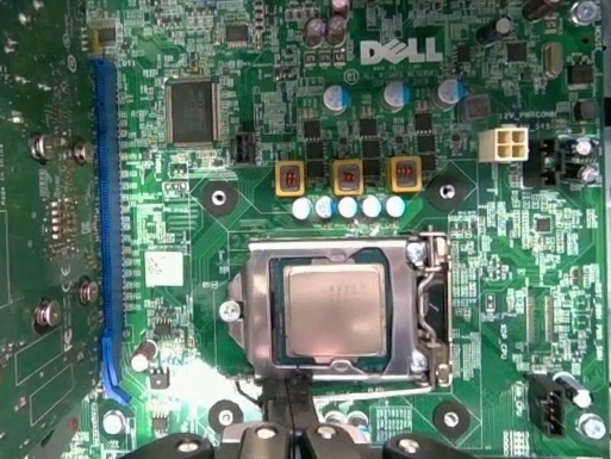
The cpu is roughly 1.3 in across.
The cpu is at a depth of 6.0 in.
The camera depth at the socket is 6.1 in.
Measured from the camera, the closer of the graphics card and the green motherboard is the graphics card.
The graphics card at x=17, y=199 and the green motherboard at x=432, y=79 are 5.0 in apart.
